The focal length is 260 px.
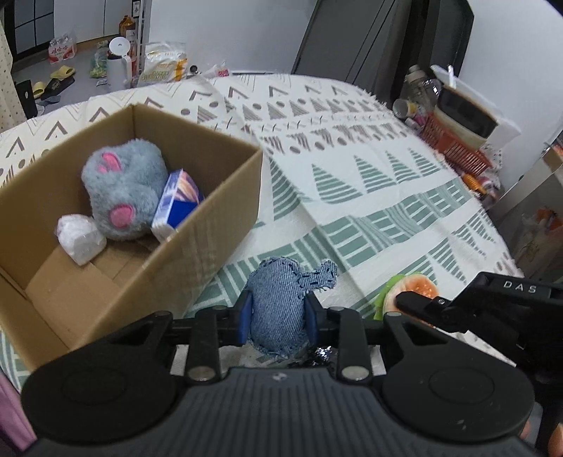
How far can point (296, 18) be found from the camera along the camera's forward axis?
111.5cm

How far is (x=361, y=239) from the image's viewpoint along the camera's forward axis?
266mm

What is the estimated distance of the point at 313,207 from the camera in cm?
27.3

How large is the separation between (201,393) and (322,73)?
1.570 m

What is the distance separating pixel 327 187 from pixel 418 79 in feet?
1.820

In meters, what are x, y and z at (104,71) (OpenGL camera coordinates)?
(-1.047, 0.983, -1.081)

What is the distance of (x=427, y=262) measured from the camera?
274 millimetres

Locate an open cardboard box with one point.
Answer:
(210, 196)

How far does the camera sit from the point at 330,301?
22.5 cm

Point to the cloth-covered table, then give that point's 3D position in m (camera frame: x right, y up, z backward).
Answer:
[352, 158], at (0.111, 0.115, -0.375)

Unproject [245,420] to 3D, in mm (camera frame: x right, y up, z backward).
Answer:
(-7, -39, -44)

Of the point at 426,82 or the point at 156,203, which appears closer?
the point at 156,203

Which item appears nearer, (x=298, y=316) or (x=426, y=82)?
(x=298, y=316)

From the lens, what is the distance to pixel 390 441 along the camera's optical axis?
0.036 meters

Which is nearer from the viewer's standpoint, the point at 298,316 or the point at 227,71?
the point at 298,316

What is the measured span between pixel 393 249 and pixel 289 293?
7.33 inches

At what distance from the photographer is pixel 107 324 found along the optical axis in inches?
3.45

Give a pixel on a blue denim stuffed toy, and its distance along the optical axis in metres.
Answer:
(281, 299), 0.131 metres

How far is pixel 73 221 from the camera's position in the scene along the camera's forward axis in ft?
0.574

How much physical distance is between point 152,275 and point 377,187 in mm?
323
